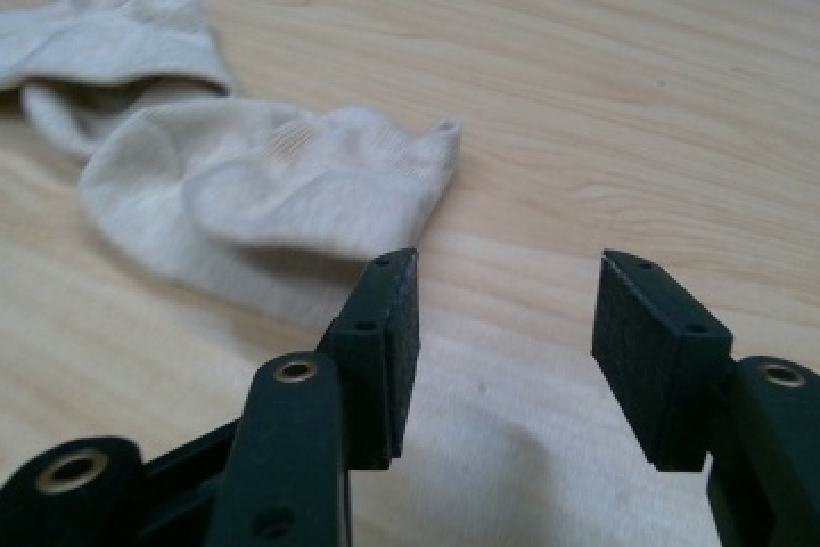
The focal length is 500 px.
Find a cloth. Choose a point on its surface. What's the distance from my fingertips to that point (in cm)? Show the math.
Where the fingertips would meet: pixel (507, 302), depth: about 11.2 cm
Cloth: pixel (253, 194), depth: about 13.1 cm
Ahead = object depth - fingertip depth = 13.1 - 11.2 = 1.9 cm
Right of the fingertips: about -6.6 cm
Down from the fingertips: about -2.7 cm
Total distance = sqrt(ahead^2 + right^2 + down^2) = sqrt(1.9^2 + (-6.6)^2 + (-2.7)^2) = 7.4 cm
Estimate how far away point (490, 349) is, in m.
0.139
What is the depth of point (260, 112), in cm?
16.7
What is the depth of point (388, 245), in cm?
13.1
